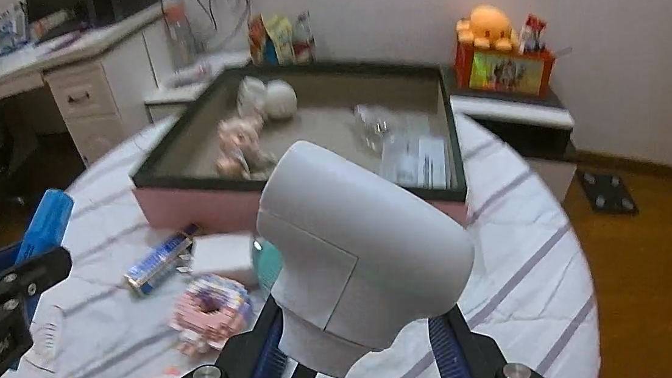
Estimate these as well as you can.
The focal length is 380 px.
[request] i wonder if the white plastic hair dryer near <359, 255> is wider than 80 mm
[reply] No
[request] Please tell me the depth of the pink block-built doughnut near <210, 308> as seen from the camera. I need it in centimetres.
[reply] 24.0 cm from the camera.
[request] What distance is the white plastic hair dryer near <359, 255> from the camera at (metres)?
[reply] Estimated at 0.083 m.
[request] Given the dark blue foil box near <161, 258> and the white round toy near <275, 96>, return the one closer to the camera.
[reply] The nearer one is the dark blue foil box.
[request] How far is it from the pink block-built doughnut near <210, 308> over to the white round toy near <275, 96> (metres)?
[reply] 0.259 m
